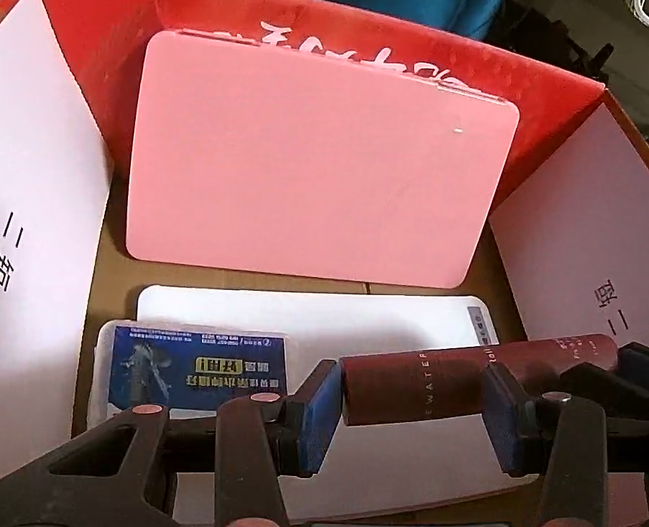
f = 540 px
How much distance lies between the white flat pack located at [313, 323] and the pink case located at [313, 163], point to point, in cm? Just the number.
7.4

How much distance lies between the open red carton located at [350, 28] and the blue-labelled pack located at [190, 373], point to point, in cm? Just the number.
16.1

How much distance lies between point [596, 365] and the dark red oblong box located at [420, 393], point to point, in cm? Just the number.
6.7

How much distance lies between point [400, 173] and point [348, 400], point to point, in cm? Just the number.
13.4

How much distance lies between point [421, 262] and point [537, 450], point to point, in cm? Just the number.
18.5

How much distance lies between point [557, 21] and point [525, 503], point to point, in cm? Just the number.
88.7

